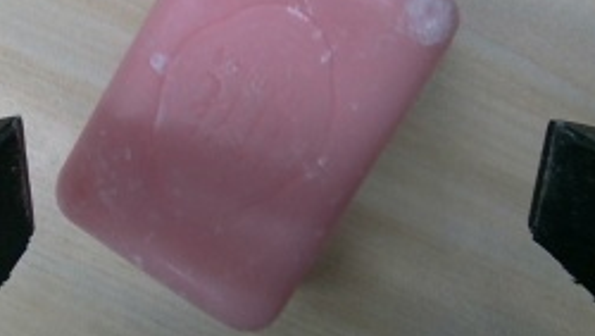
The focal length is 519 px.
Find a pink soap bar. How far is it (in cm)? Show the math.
Location: (256, 103)
Edges: (136, 37), (364, 175)
Size in the image = sqrt((364 - 136)^2 + (175 - 37)^2) = 267 px
True size ≈ 4.9 cm
Distance from the camera = focal length * true size / size in the image = 519 * 4.9 / 267 = 9.5 cm
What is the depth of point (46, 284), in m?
0.134
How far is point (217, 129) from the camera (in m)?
0.095
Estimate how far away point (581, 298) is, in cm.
11.6
